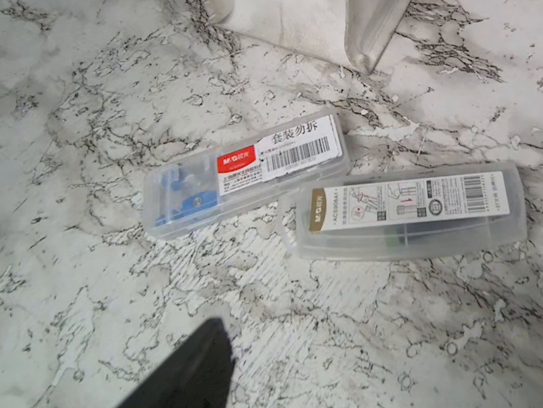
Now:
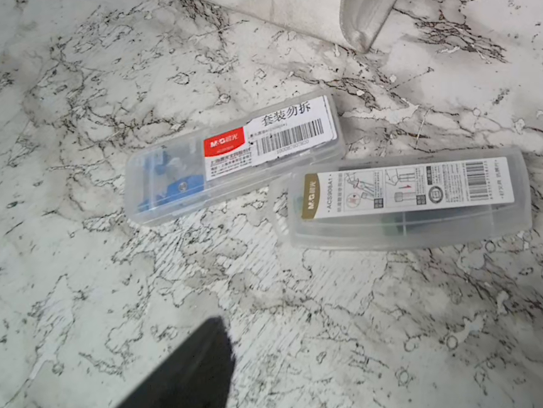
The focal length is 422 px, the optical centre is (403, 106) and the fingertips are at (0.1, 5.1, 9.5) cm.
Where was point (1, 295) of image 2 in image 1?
[25, 306]
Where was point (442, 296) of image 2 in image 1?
[442, 304]
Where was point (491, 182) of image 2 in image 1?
[488, 195]
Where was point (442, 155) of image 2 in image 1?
[442, 170]
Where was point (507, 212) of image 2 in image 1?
[503, 223]
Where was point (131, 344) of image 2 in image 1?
[147, 351]
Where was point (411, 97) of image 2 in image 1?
[412, 115]
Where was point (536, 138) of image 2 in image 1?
[531, 154]
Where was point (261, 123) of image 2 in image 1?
[271, 141]
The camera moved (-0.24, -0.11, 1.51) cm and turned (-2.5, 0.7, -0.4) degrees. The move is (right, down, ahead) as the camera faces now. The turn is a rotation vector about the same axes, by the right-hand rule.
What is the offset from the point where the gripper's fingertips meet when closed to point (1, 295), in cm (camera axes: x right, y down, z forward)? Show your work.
In image 1: (25, 306)
Lens distortion: small
With the camera's turn undone = (25, 306) rotated by (2.5, -0.7, 0.4) degrees = (22, 283)
Shift in x = 22 - 1 = 21 px
Pixels from centre = 22 - 403 = -381 px
Depth = (focal length * move right - pixels from centre * move ahead) / shift = (422 * (-0.24) - (-381) * 1.51) / 21 = (-101.28 - (-575.31)) / 21 = 474.03 / 21 = 22.6 cm
Right of the camera ≈ -21.6 cm
Down from the camera ≈ 9.5 cm
Offset = (right, down, depth) - fingertips = (-21.6, 9.5, 22.6) - (0.1, 5.1, 9.5) = (-21.7, 4.4, 13.1) cm
Between the fingers? no
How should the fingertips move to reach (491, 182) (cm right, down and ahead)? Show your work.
In image 1: (488, 195)
Lens distortion: small
With the camera's turn undone = (488, 195) rotated by (2.5, -0.7, 0.4) degrees = (481, 176)
Shift in x = 481 - 491 = -10 px
Pixels from centre = 481 - 403 = 78 px
Depth = (focal length * move right - pixels from centre * move ahead) / shift = (422 * (-0.24) - 78 * 1.51) / (-10) = (-101.28 - 117.78) / (-10) = -219.06 / (-10) = 21.9 cm
Right of the camera ≈ 4.6 cm
Down from the camera ≈ 3.6 cm
Offset = (right, down, depth) - fingertips = (4.6, 3.6, 21.9) - (0.1, 5.1, 9.5) = (4.5, -1.5, 12.4) cm
Between the fingers? no
